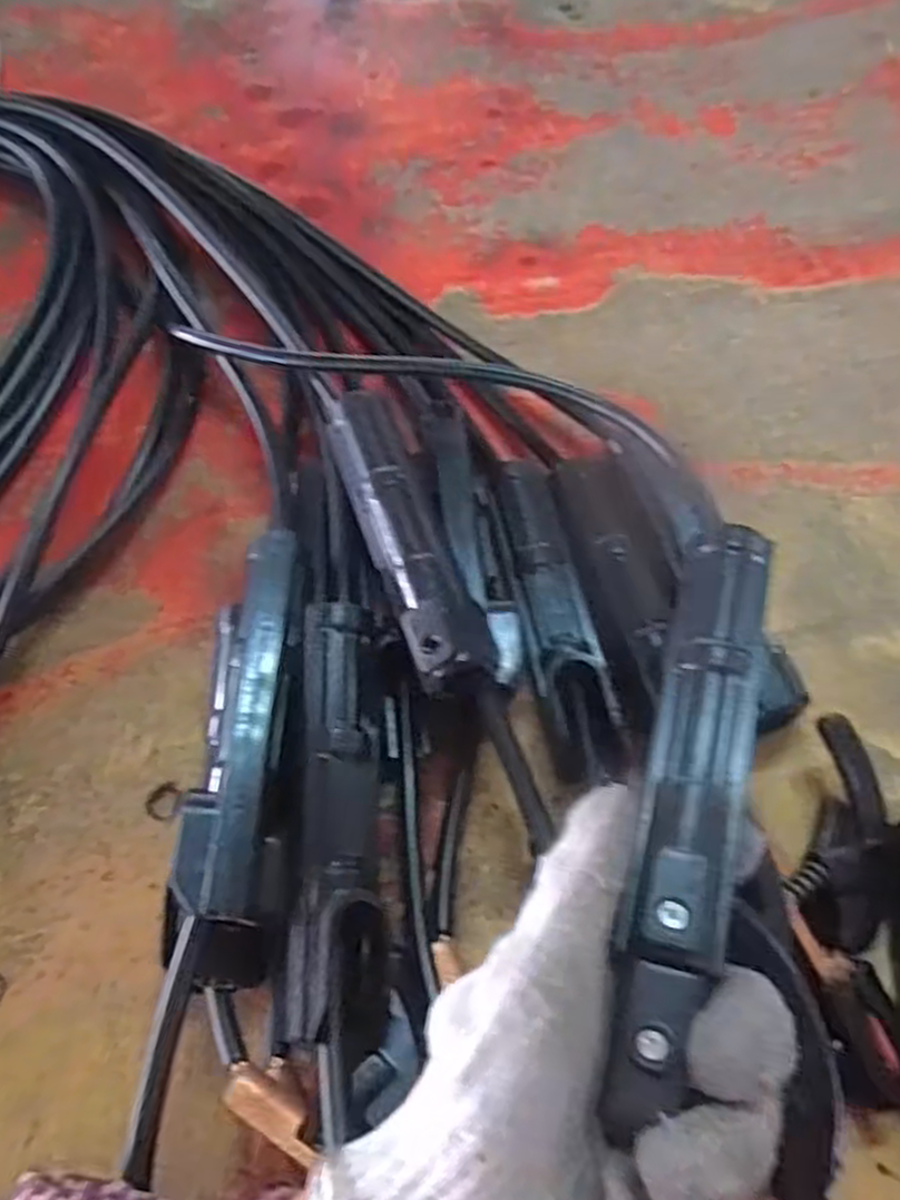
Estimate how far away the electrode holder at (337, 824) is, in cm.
31.5
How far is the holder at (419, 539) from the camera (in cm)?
37.5
